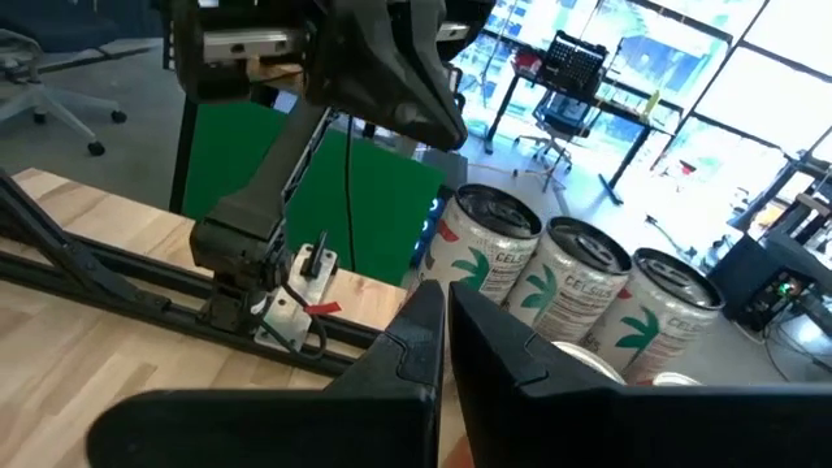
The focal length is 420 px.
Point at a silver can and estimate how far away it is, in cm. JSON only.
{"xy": [489, 228], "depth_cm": 22.6}
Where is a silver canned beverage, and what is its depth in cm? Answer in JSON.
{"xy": [668, 303], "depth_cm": 23.1}
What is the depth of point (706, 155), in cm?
378.1
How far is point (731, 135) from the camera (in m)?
3.670
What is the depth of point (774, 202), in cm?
340.7
